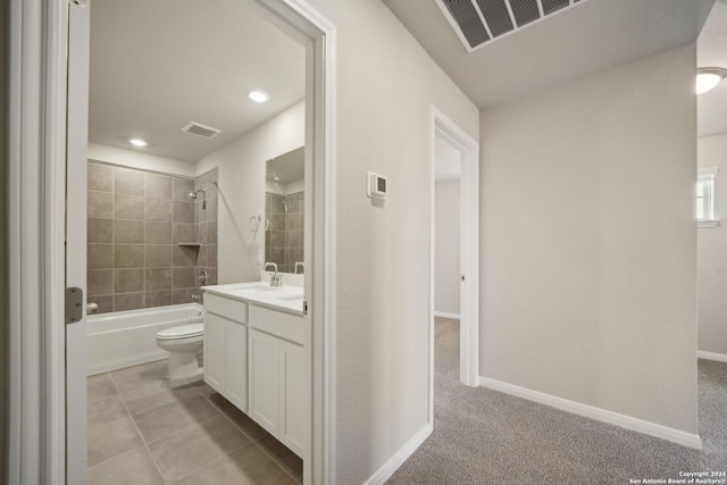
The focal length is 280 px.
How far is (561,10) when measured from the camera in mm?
1436

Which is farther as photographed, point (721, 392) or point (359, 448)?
point (721, 392)

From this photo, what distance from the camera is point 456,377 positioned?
2602mm

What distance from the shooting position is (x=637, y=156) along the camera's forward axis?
73.3 inches

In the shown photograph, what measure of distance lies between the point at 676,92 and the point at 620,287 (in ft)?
4.14

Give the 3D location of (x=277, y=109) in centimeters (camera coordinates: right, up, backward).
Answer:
(-79, 122, -259)

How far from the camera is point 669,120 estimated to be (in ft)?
5.78

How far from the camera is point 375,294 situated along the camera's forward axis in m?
1.41

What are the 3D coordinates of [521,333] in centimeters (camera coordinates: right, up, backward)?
(129, -74, -229)

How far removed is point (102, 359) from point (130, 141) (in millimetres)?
2448

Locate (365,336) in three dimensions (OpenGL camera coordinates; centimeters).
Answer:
(1, -45, -135)

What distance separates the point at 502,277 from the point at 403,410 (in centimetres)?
140

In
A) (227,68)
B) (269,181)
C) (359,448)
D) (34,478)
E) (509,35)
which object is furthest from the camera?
(269,181)

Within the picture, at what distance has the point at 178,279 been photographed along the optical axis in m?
3.87

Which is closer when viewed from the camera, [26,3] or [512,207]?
[26,3]

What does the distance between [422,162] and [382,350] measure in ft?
3.71

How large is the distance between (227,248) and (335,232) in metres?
2.59

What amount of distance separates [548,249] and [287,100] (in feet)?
8.05

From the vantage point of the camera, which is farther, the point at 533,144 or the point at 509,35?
the point at 533,144

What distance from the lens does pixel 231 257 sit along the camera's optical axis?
325 centimetres

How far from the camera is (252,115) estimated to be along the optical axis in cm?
269

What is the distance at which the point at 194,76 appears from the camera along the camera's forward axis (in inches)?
82.5

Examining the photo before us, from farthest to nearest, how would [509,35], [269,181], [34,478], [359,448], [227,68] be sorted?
[269,181] → [227,68] → [509,35] → [359,448] → [34,478]
